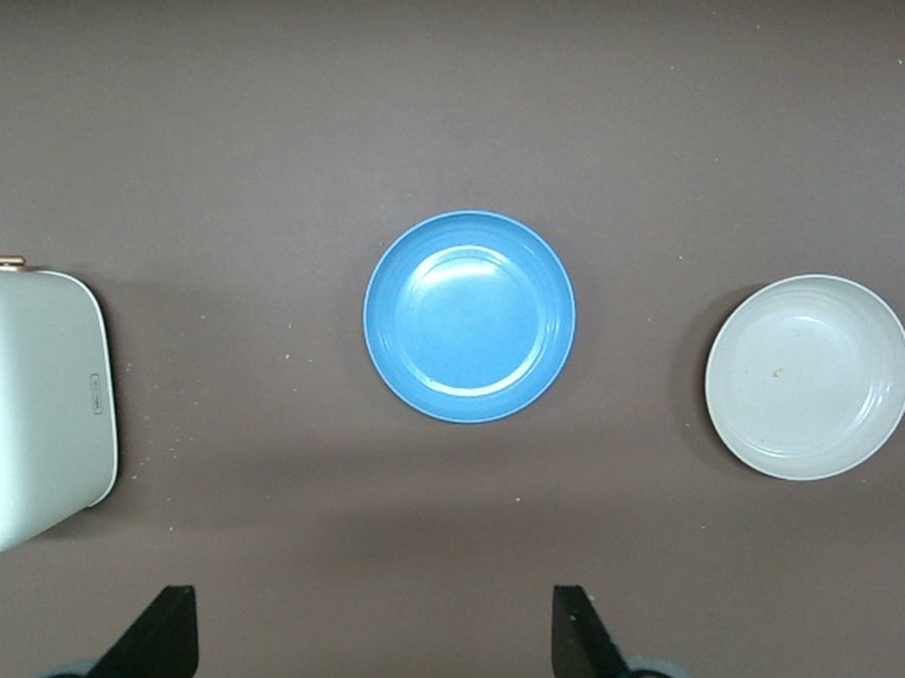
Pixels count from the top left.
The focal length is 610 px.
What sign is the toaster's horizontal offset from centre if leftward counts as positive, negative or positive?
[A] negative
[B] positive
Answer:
B
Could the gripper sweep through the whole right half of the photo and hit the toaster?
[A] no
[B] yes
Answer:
A
